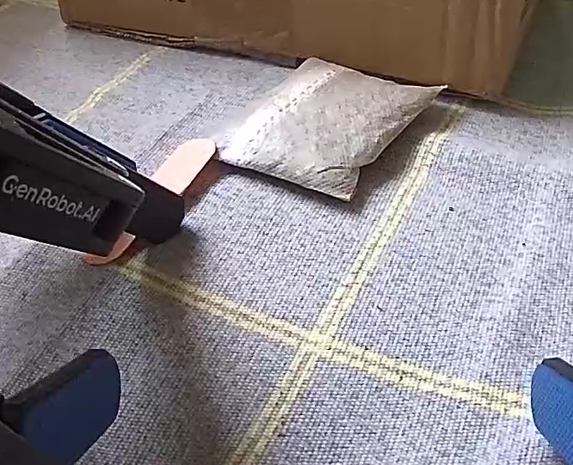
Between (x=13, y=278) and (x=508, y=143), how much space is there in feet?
0.644

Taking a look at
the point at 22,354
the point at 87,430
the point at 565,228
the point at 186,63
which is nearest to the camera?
the point at 87,430

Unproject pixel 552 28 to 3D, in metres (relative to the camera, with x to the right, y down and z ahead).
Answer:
(0.145, -0.112, 0.318)

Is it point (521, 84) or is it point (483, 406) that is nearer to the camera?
point (483, 406)

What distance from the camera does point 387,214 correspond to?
8.78 inches

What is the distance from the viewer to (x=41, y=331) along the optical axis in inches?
7.52

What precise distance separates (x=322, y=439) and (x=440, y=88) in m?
0.159

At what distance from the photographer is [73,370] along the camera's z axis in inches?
4.61

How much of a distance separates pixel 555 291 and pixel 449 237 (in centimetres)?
4.1

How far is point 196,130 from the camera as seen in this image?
0.264m

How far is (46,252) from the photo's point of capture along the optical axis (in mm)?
216

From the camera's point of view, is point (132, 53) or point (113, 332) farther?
point (132, 53)

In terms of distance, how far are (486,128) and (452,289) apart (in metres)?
0.090

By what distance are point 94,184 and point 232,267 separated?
0.092 m

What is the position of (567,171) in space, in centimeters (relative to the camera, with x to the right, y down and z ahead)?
(10.5, -2.3, 22.5)

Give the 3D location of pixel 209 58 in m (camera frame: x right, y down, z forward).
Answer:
(-0.039, -0.086, 0.308)

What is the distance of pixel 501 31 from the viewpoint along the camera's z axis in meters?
0.237

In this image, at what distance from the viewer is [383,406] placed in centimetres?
16.8

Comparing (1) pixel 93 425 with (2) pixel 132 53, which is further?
(2) pixel 132 53

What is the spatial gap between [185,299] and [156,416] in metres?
0.042

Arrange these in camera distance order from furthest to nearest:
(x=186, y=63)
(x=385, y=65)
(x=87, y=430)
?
(x=186, y=63) → (x=385, y=65) → (x=87, y=430)

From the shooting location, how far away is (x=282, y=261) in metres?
0.208

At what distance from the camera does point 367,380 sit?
0.572 ft
